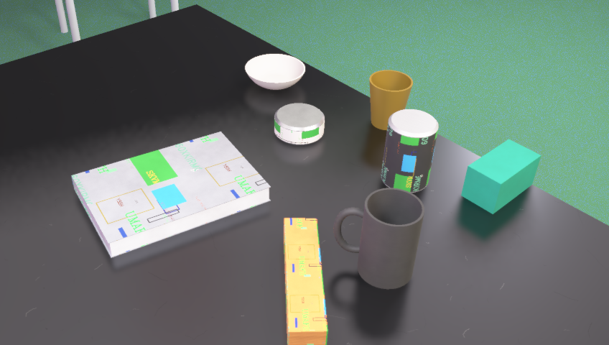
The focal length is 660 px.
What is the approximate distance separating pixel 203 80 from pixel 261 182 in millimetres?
370

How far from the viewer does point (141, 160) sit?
1014mm

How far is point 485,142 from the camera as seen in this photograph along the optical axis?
2252 millimetres

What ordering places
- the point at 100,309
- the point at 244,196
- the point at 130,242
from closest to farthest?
the point at 100,309, the point at 130,242, the point at 244,196

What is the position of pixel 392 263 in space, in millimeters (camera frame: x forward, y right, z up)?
(830, 110, -114)

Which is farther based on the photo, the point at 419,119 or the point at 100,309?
the point at 419,119

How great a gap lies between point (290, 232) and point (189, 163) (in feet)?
0.732

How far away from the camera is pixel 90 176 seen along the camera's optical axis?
3.210ft

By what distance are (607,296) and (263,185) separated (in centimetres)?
49.1

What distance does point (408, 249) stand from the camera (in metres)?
0.823

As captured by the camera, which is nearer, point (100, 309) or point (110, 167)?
point (100, 309)

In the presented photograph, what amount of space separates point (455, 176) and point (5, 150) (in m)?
0.723

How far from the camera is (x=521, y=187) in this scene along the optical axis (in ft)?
3.334

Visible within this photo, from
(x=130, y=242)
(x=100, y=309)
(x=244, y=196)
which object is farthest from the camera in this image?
(x=244, y=196)

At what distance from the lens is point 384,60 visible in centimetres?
270.4

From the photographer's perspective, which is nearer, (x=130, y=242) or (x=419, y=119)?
(x=130, y=242)

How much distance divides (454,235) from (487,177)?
0.099 m

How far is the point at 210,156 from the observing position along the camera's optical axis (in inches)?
40.52

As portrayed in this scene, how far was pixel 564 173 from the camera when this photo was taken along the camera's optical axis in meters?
2.128

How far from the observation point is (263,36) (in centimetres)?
283.6

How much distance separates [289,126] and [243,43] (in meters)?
0.380

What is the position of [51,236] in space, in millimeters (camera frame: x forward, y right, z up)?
(912, -348, -88)

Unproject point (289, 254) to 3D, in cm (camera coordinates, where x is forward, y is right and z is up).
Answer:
(85.2, -1.9, -10.6)
